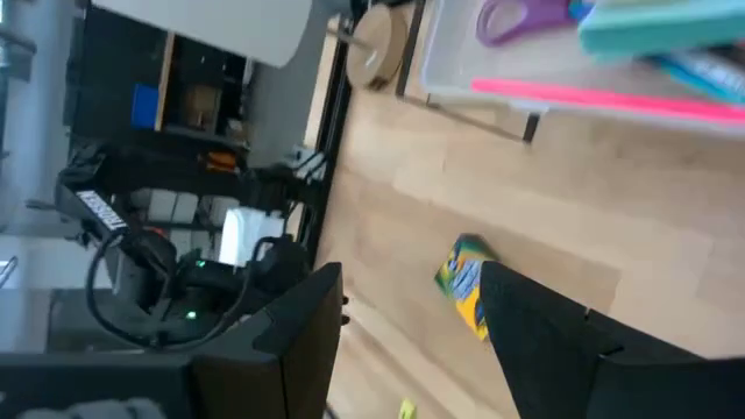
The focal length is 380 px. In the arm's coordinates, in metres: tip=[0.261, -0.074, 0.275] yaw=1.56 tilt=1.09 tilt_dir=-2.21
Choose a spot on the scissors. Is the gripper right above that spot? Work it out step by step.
Scissors: at (510, 18)
Going straight down, the gripper lands at: (728, 281)
Error right in the image ~ -0.046 m
Error up in the image ~ 0.171 m
Image right, in the arm's axes = (cos(yaw), sin(yaw)) = (cos(1.56), sin(1.56)) = (0.011, 1.000)
Image up, in the arm's axes = (-sin(yaw), cos(yaw)) = (-1.000, 0.011)
Move = error right * image right + error up * image up = -0.046 * (0.011, 1.000) + 0.171 * (-1.000, 0.011) = (-0.172, -0.044) m
Goal = tip + move = (0.261, -0.074) + (-0.172, -0.044) = (0.089, -0.118) m
Length of the move = sqrt((-0.172)**2 + (-0.044)**2) = 0.178 m
Lined up (within 0.02 m)? 0.178 >= 0.02, so no
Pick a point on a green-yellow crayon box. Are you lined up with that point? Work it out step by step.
Green-yellow crayon box: at (459, 274)
Going straight down, the gripper lands at: (728, 281)
Error right in the image ~ -0.225 m
Error up in the image ~ 0.010 m
Image right, in the arm's axes = (cos(yaw), sin(yaw)) = (cos(1.56), sin(1.56)) = (0.011, 1.000)
Image up, in the arm's axes = (-sin(yaw), cos(yaw)) = (-1.000, 0.011)
Move = error right * image right + error up * image up = -0.225 * (0.011, 1.000) + 0.010 * (-1.000, 0.011) = (-0.012, -0.225) m
Goal = tip + move = (0.261, -0.074) + (-0.012, -0.225) = (0.249, -0.299) m
Length of the move = sqrt((-0.012)**2 + (-0.225)**2) = 0.225 m
Lined up (within 0.02 m)? 0.225 >= 0.02, so no
